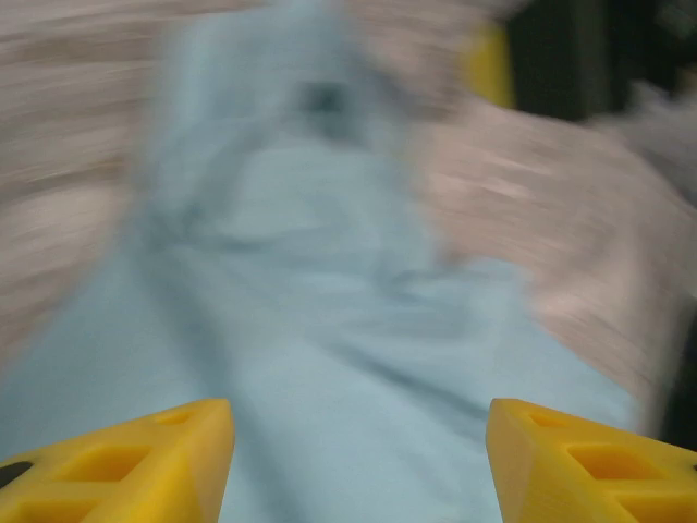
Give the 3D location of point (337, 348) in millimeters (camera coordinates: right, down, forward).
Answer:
(-10, 53, 266)

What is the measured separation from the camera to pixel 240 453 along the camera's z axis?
221 mm

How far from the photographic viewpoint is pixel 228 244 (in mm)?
259

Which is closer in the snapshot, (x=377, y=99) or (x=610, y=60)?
(x=610, y=60)

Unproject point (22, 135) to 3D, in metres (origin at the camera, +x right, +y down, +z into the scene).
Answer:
(-0.192, -0.073, 0.245)

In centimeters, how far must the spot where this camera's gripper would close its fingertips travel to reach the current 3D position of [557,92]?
14.5

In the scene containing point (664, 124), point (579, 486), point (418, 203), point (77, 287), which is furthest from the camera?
point (664, 124)

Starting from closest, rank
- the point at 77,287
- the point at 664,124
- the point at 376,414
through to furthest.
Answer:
the point at 77,287, the point at 376,414, the point at 664,124

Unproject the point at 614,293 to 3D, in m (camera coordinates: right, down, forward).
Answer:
(0.242, 0.029, 0.392)

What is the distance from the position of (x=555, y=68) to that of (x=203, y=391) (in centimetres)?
21.9

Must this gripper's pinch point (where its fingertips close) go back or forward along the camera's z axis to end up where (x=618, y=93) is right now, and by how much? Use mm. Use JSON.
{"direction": "forward", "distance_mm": 67}

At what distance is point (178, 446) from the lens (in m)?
0.07

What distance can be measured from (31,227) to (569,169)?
1.506 feet

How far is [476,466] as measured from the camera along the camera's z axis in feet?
0.89

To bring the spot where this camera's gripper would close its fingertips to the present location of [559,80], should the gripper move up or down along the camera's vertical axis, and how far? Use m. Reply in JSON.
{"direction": "up", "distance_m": 0.104}

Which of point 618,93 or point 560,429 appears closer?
point 560,429

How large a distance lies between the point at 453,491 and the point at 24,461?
0.25 m

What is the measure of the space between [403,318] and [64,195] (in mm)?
219

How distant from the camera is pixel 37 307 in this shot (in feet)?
0.70

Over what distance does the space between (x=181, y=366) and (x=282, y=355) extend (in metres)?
0.06

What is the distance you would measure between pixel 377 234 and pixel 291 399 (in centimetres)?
13.1

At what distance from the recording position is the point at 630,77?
0.16 meters

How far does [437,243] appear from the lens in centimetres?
33.3

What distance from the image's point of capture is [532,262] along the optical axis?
36.6 centimetres

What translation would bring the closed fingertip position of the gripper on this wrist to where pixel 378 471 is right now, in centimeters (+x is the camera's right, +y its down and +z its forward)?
(1.3, 8.6, 15.3)

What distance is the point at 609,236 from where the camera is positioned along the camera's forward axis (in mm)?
422

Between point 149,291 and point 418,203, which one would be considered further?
point 418,203
